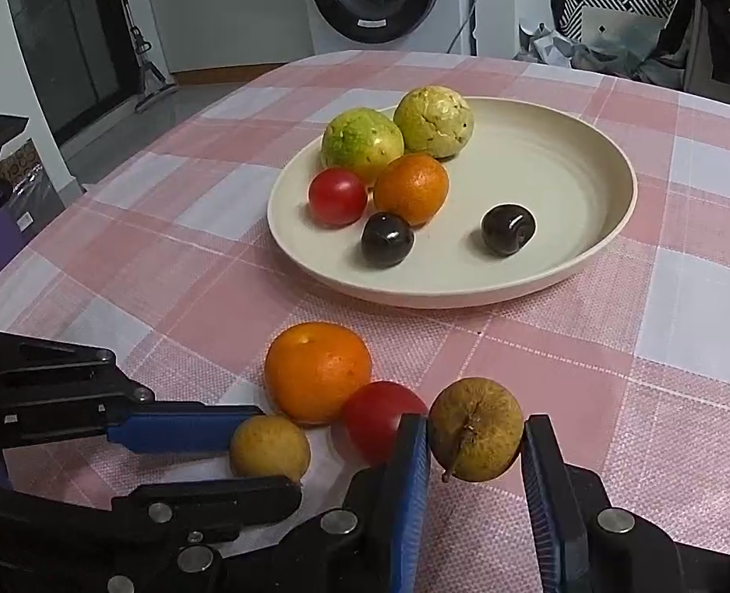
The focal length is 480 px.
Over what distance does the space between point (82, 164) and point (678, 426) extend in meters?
2.399

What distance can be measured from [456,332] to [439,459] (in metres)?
0.095

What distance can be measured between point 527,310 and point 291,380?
106 millimetres

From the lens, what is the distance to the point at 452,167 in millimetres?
287

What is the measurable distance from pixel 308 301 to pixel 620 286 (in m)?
0.149

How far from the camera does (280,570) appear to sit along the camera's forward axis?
2.70 inches

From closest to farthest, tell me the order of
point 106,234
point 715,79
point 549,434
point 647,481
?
point 549,434 → point 647,481 → point 106,234 → point 715,79

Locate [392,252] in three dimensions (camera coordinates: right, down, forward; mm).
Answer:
(12, -21, 222)

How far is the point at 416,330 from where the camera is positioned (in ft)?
0.675

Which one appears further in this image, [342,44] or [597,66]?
[342,44]

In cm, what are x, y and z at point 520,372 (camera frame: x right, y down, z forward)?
(6.1, 3.0, 17.9)

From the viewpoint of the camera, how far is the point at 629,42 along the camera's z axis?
4.501 ft

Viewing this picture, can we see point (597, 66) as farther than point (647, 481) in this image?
Yes

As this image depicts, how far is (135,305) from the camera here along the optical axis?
10.42 inches

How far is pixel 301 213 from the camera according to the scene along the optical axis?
0.270 m

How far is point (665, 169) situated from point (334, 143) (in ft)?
0.696

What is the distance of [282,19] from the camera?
1.704 m

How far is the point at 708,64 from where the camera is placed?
0.759 meters

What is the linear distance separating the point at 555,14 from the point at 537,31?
0.343 meters

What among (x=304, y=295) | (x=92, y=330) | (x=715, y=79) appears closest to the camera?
(x=304, y=295)

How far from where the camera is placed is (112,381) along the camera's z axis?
15.8cm

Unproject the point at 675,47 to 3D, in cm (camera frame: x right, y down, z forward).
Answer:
(89.8, -79.5, 109.4)

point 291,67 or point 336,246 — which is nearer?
point 336,246
